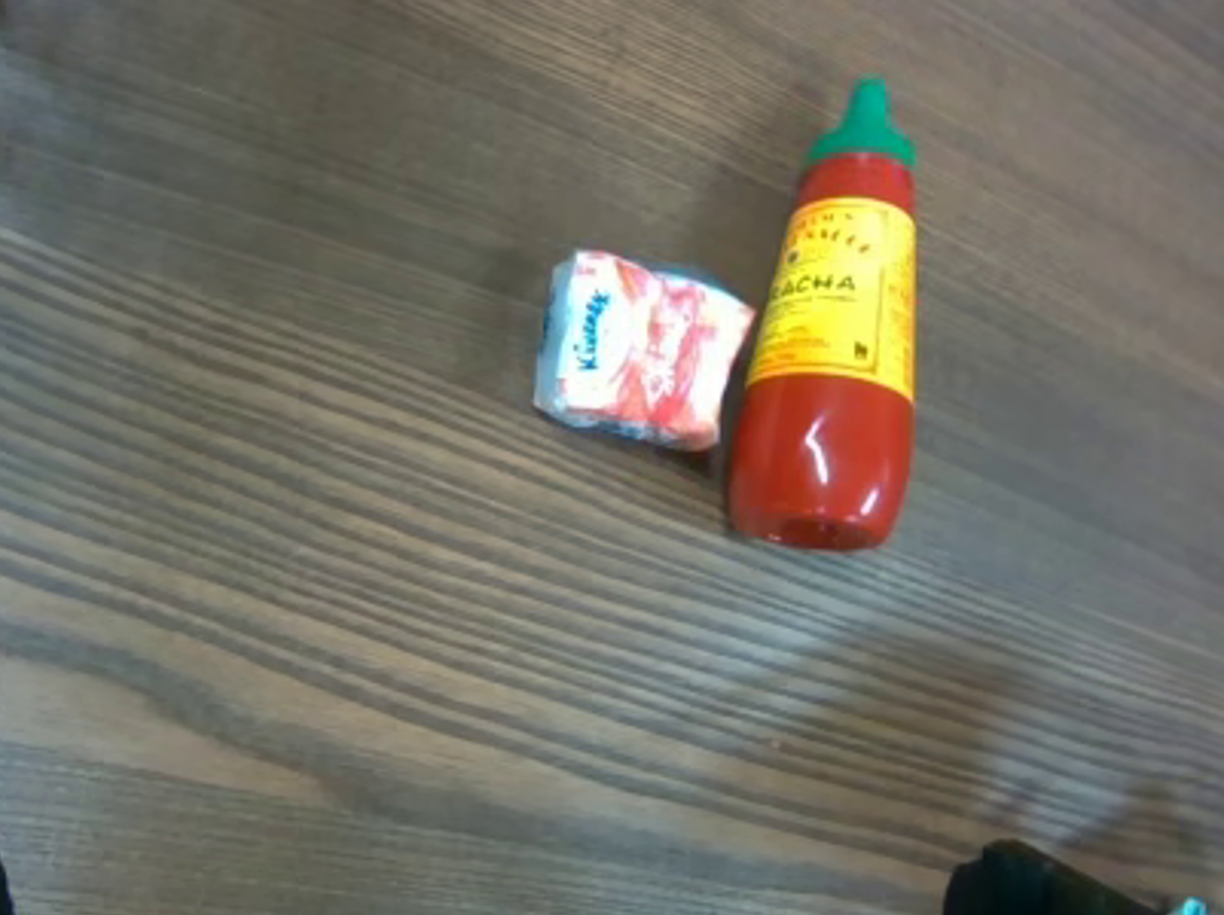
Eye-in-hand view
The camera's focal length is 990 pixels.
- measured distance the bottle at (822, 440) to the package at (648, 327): 70 millimetres
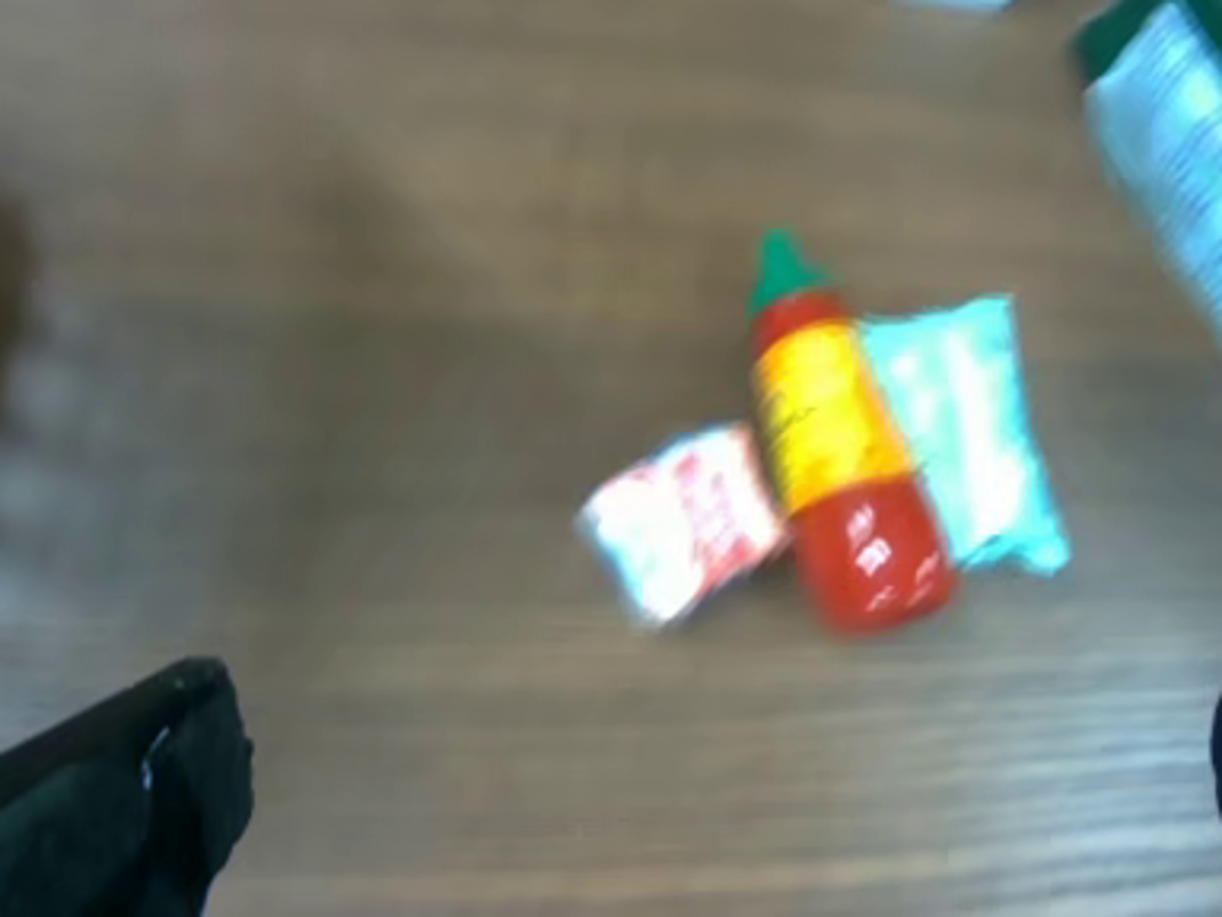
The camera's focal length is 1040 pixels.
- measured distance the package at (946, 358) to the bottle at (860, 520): 102 millimetres
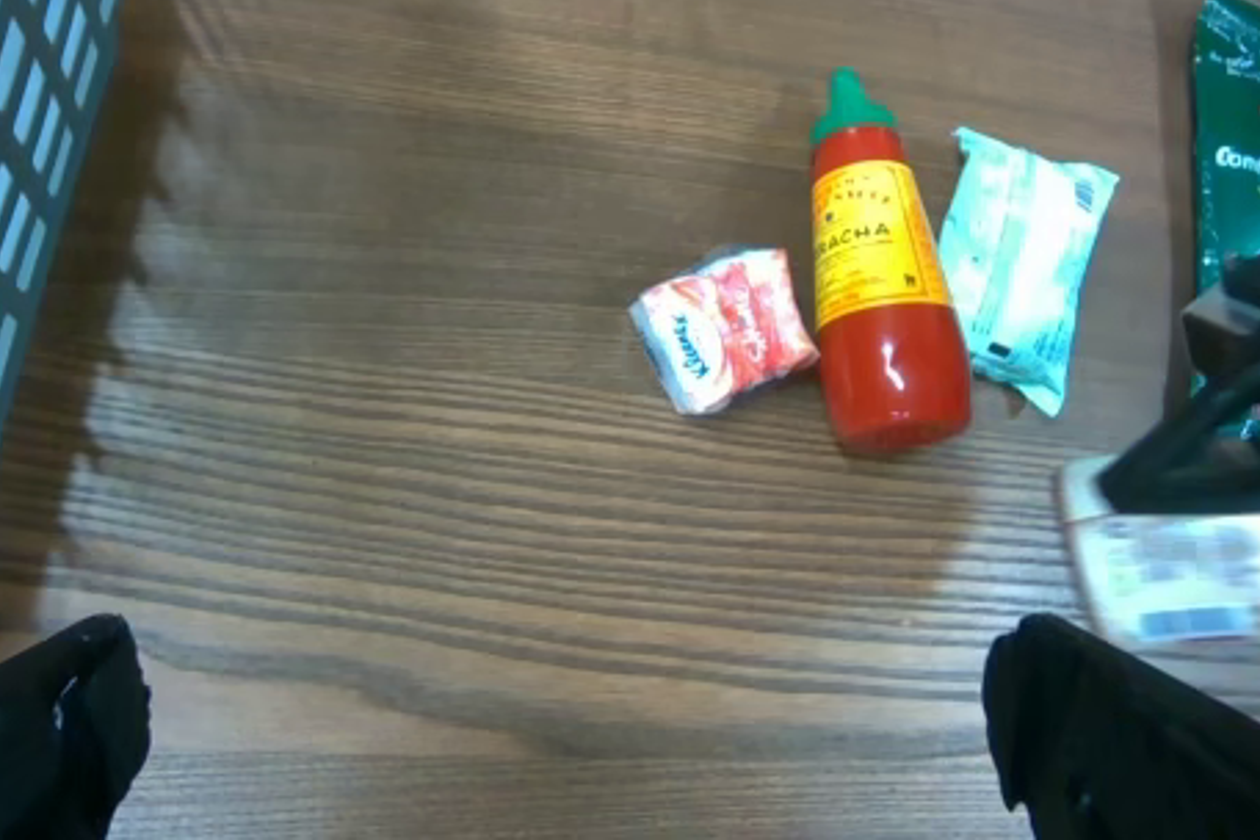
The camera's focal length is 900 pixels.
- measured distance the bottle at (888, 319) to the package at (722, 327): 67 millimetres
